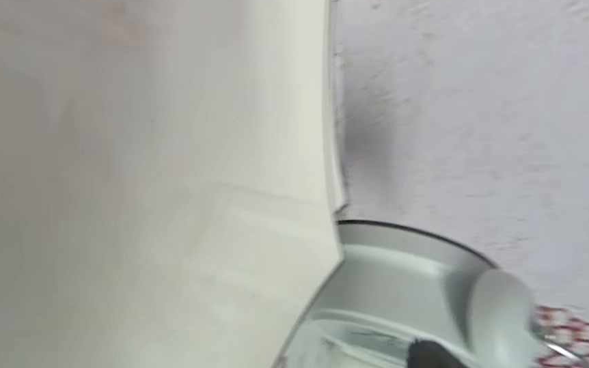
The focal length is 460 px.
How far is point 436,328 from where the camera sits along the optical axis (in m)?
0.256

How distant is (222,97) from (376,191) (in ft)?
1.035

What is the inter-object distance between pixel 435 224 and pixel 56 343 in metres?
0.389

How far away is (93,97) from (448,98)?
31.2 centimetres

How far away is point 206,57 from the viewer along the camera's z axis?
0.493ft

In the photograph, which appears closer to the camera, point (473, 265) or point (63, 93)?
point (63, 93)

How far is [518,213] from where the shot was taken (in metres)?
0.416

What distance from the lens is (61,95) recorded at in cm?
10.2

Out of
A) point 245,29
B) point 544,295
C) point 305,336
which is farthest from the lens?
point 544,295

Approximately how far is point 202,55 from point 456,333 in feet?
0.599

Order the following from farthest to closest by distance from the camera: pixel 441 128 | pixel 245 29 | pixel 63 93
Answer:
pixel 441 128, pixel 245 29, pixel 63 93

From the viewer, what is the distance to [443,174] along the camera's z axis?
421 mm

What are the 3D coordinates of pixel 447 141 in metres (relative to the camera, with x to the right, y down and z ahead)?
(0.118, -0.035, 0.397)

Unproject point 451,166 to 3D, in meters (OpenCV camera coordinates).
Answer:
(0.124, -0.017, 0.413)

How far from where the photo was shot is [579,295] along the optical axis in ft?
1.461

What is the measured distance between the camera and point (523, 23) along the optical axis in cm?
31.6

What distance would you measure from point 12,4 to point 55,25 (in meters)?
0.012

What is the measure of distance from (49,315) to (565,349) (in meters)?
0.486

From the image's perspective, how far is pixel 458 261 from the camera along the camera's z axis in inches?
10.32

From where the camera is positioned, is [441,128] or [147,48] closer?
[147,48]

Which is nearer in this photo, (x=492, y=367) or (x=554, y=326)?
(x=492, y=367)

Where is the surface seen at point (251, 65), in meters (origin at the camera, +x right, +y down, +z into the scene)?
(-0.018, -0.044, 0.178)

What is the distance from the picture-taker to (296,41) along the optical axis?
0.701 ft
